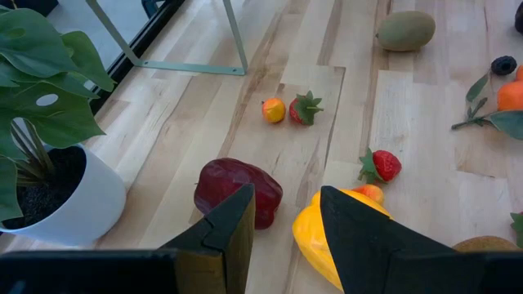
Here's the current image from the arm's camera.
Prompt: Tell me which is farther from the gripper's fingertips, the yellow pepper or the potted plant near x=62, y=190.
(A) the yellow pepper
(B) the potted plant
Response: B

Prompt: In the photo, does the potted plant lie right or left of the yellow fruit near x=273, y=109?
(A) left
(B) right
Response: A

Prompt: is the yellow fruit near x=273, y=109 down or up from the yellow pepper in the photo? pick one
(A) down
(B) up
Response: B

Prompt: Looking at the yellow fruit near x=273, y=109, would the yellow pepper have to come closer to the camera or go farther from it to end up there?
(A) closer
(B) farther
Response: B

